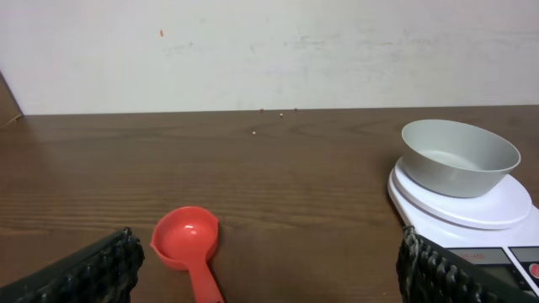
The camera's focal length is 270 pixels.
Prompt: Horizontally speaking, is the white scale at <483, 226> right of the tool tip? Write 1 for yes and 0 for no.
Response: 1

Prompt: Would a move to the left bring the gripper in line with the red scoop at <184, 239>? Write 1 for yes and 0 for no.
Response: 1

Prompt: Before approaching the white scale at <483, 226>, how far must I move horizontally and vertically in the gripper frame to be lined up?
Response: right by 214 mm, down by 116 mm

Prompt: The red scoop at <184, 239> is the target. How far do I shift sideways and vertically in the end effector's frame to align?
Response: left by 94 mm, down by 139 mm

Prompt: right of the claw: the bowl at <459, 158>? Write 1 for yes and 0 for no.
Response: 1

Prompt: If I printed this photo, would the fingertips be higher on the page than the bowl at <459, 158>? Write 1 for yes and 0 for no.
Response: 0

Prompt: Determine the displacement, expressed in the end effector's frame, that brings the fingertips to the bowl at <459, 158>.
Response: right by 246 mm, down by 93 mm, forward by 247 mm

